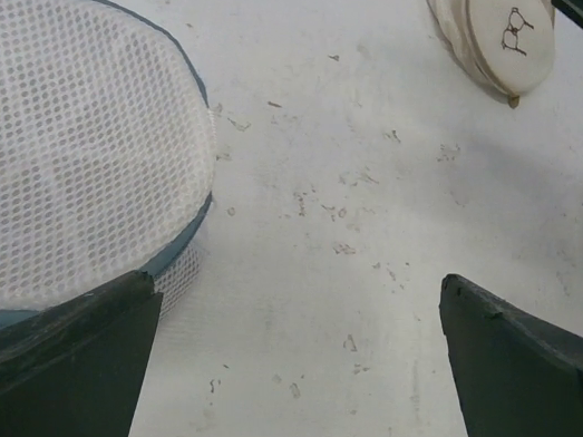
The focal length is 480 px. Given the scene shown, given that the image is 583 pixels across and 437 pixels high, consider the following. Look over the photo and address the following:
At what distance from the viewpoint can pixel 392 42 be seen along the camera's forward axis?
51.2 cm

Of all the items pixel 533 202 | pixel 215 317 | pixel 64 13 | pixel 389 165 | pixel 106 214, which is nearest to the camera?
pixel 106 214

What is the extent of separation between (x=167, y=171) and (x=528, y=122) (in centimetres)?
49.7

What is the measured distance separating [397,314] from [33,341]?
1.168ft

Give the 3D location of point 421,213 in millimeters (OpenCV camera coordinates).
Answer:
(125, -5, 457)

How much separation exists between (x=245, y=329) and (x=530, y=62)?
1.517ft

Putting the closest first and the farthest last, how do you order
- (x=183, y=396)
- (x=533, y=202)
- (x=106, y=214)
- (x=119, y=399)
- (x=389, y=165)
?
1. (x=119, y=399)
2. (x=106, y=214)
3. (x=183, y=396)
4. (x=389, y=165)
5. (x=533, y=202)

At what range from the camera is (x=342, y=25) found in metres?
0.491

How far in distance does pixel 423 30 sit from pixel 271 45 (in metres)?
0.196

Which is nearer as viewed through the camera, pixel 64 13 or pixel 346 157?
pixel 64 13

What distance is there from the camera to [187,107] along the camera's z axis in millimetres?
222

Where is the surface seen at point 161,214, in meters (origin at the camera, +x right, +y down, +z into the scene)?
(-0.055, -0.002, 0.206)

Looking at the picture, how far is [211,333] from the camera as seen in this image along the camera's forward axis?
347mm

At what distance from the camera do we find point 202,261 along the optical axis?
0.361 m

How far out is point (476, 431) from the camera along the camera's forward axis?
0.367 feet

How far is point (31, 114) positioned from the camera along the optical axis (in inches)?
8.38

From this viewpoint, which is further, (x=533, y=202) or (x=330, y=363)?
(x=533, y=202)

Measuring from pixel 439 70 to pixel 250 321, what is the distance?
35.2 centimetres

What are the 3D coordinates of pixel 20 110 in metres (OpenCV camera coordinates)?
(-0.116, -0.046, 0.212)

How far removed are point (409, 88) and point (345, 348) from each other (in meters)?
0.279

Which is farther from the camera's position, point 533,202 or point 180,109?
point 533,202

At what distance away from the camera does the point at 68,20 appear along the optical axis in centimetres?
22.7

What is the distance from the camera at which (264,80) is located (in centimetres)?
43.2
